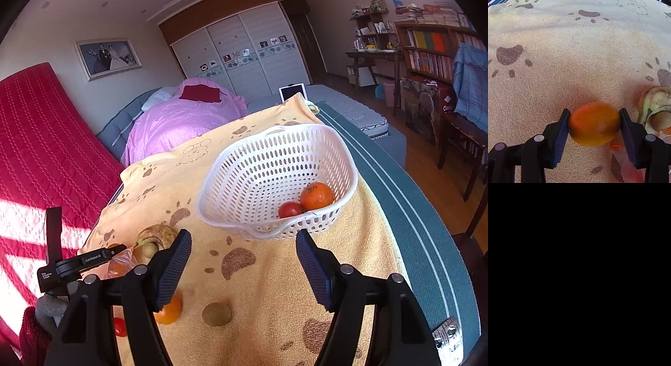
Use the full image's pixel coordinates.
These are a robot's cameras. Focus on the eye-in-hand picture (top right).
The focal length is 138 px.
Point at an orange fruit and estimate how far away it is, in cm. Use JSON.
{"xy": [594, 127], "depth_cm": 9.8}
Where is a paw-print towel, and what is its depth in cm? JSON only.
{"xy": [573, 54], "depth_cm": 18.2}
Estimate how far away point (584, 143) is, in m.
0.100
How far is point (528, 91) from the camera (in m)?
0.140
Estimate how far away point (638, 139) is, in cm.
7.7
